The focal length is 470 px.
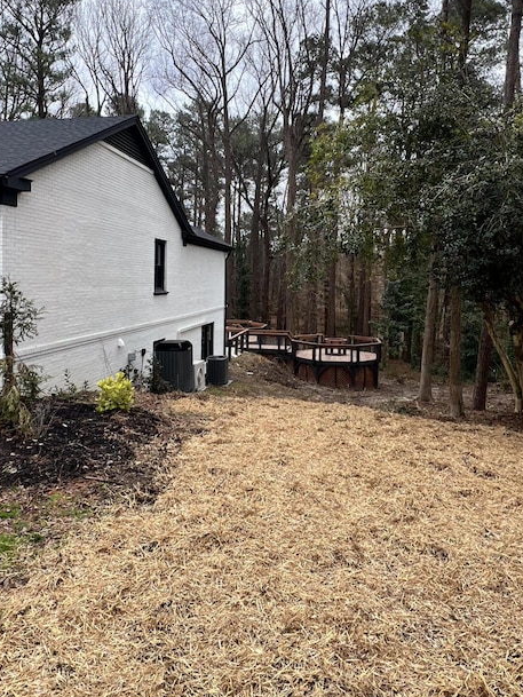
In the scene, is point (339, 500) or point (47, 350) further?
point (47, 350)

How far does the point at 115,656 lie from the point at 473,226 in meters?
6.49

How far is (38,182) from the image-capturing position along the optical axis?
641 centimetres

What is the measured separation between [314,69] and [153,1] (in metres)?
7.15

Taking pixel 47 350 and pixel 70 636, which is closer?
pixel 70 636

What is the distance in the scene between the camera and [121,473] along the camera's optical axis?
433 cm

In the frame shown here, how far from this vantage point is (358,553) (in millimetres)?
3165

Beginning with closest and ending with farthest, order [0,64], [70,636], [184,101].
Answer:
[70,636]
[0,64]
[184,101]

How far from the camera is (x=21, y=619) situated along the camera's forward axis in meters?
2.44

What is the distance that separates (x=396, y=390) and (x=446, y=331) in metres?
5.72

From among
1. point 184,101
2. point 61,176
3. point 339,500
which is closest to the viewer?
point 339,500

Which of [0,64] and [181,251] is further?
[0,64]

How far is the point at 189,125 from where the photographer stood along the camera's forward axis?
22217mm

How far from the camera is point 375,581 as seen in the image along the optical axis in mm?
2852

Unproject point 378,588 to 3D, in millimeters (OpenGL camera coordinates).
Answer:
(646, -1306, -2790)

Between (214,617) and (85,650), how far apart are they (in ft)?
1.98

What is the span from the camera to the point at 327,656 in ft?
7.44

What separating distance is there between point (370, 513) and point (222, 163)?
2274cm

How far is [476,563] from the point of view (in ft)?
10.1

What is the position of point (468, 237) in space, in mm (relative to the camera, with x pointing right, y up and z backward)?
(2983, 1624, -6655)

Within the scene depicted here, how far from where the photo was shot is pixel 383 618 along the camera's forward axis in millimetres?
2543

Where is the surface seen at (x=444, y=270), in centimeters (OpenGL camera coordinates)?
(289, 126, -736)

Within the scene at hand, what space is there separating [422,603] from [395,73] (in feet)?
28.3
